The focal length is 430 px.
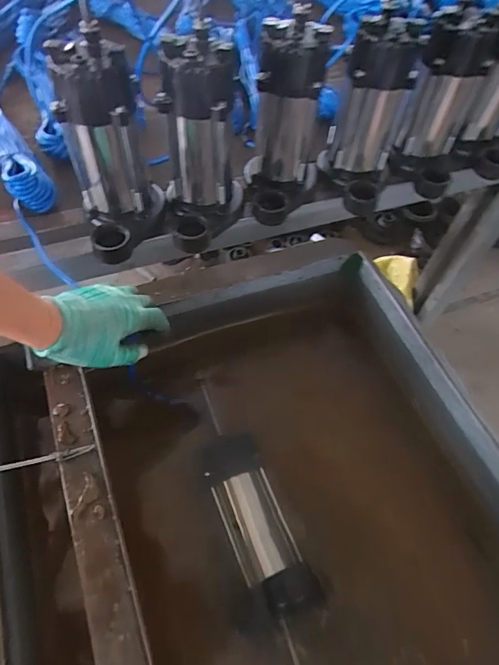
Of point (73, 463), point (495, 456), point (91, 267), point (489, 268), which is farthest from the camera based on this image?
point (489, 268)

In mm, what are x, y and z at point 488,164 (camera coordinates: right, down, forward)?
(401, -281, 717)

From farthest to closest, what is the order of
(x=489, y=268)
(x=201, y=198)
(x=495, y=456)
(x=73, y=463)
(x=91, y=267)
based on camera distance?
(x=489, y=268) > (x=201, y=198) > (x=91, y=267) > (x=495, y=456) > (x=73, y=463)

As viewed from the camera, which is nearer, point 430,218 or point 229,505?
point 229,505

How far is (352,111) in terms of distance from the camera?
62.4 cm

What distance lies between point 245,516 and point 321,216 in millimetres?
499

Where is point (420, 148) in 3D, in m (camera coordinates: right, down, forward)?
(0.288, -0.309, 0.721)

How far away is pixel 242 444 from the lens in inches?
23.70

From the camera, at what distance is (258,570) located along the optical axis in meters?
0.544

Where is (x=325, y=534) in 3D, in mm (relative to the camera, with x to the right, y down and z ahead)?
(103, 272, 577)

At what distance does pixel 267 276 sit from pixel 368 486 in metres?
0.325

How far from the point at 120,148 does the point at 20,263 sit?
0.212m

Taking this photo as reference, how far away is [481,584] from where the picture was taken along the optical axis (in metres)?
0.549

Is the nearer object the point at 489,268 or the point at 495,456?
the point at 495,456

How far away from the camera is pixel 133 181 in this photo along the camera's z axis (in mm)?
640

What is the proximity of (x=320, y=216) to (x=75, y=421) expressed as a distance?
1.674 ft

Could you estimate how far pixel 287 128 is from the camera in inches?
24.33

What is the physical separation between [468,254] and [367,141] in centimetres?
53.1

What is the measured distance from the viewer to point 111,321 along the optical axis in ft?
1.522

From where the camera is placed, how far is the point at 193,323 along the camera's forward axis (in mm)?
643

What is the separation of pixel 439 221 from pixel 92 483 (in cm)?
160.6

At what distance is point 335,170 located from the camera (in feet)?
2.277

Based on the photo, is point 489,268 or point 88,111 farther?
point 489,268
